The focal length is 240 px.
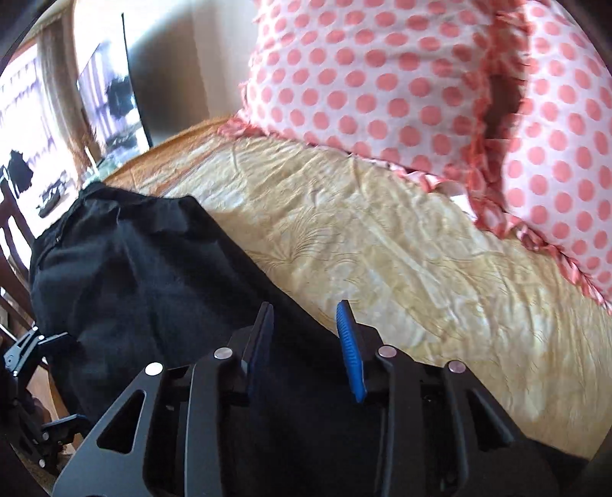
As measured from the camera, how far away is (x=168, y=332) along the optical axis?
0.148m

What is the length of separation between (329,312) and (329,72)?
1.034ft

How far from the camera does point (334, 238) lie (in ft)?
0.730

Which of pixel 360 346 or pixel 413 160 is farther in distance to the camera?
pixel 413 160

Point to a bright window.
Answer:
(23,126)

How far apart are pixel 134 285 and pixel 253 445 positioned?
0.172 metres

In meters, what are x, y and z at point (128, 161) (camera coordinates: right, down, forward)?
(-0.408, -0.205, 0.406)

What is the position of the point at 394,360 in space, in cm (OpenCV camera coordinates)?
(3.2, 3.9, 7.3)

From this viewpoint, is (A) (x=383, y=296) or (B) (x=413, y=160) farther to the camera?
(B) (x=413, y=160)

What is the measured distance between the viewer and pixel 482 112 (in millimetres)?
214

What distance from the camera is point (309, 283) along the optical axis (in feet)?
0.627

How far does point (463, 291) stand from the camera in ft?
0.579

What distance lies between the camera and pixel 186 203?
0.228m

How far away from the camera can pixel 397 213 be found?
24.4 cm

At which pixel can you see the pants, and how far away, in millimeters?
(145, 275), 181 millimeters

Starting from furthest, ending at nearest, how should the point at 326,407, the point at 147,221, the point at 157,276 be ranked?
the point at 147,221 > the point at 157,276 > the point at 326,407

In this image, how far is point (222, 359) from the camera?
0.072 m

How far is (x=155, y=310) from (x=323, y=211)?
18.9cm

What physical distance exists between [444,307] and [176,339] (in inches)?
8.30
